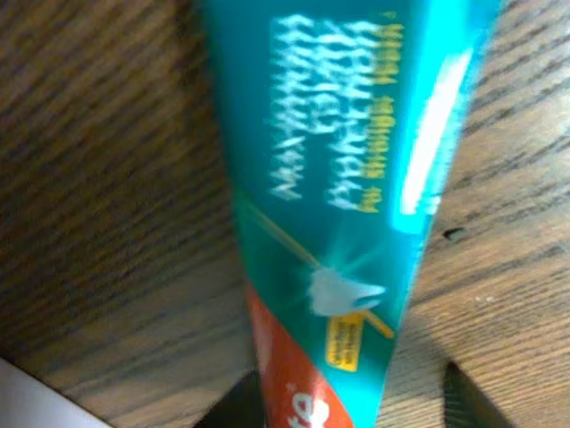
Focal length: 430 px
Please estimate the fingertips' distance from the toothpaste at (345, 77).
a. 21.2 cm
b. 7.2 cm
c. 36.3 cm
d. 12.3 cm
b
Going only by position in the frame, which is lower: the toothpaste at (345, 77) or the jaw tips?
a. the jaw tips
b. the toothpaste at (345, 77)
a
